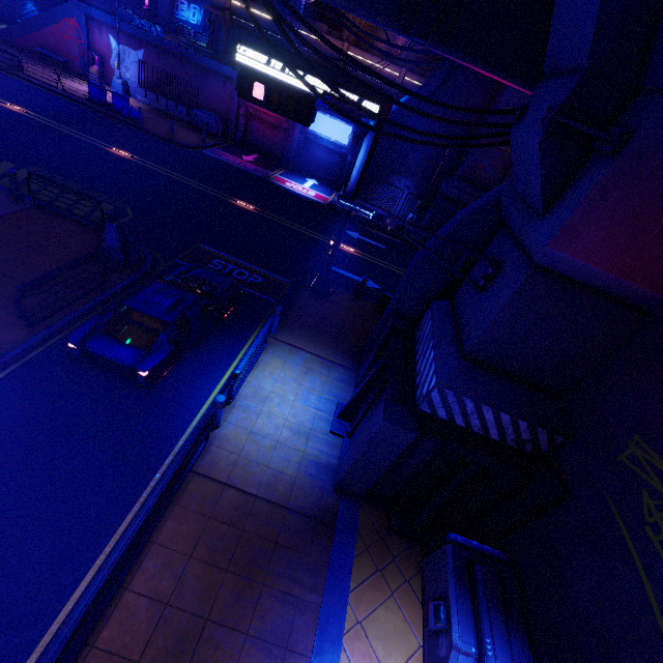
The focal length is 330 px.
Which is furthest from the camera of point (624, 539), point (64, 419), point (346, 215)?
point (346, 215)

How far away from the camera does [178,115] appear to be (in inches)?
1067

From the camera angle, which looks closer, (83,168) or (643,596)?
(643,596)

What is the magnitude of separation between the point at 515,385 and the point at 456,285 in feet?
11.3

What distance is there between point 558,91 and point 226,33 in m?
35.3

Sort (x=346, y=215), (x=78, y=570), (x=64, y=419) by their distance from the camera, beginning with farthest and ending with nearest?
1. (x=346, y=215)
2. (x=64, y=419)
3. (x=78, y=570)

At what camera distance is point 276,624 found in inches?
223

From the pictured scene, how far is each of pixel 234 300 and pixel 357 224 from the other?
14.5 metres

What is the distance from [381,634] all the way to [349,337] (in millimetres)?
8368

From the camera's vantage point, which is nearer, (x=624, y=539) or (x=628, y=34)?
(x=628, y=34)

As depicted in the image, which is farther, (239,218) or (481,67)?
(239,218)

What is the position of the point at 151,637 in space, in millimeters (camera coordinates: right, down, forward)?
(-2751, 4686, 5074)

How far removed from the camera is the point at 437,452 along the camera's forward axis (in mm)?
6574

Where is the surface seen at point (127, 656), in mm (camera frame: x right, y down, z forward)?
(-2982, 4757, 4855)

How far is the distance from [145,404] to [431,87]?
2486 centimetres

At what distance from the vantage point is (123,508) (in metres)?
6.35

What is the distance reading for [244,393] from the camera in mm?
9023

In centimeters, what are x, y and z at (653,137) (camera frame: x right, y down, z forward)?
(348, -210, 358)

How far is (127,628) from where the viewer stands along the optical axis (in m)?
5.07

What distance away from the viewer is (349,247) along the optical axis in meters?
19.5

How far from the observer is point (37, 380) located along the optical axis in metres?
7.62

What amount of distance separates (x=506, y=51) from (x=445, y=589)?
10649mm

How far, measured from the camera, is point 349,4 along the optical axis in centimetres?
702
